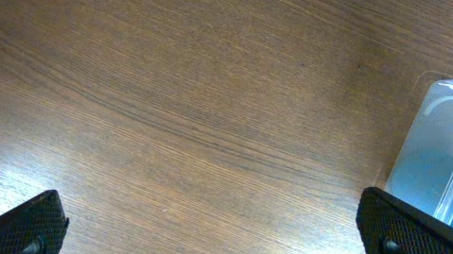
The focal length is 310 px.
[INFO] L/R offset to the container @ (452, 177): 166 millimeters to the right.
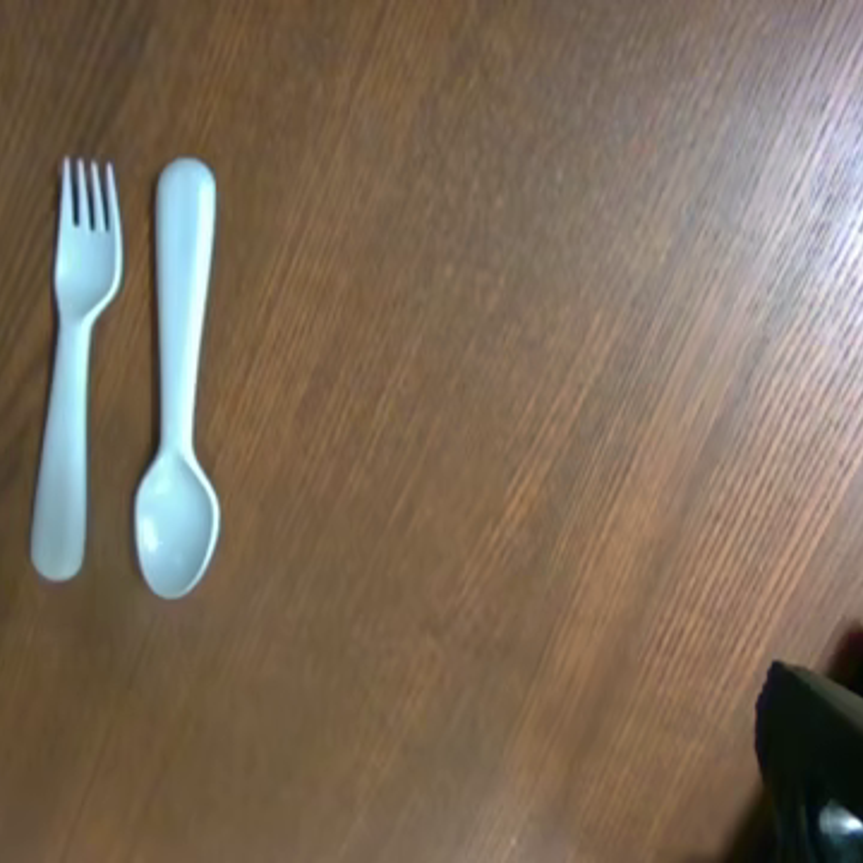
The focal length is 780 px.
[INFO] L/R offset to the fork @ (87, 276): 97 millimeters to the left.
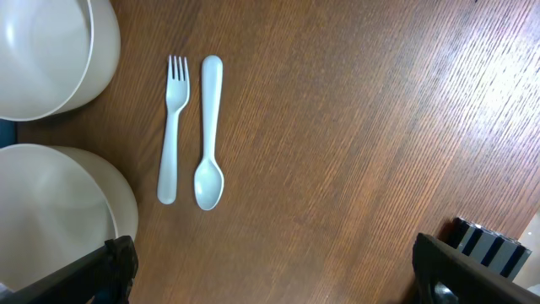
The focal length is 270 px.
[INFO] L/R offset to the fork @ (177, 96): 97 millimeters to the left.
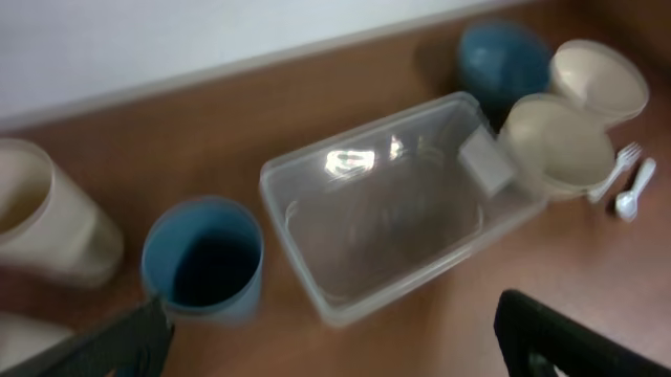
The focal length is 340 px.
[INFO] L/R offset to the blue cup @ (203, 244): 133 millimeters to the left.
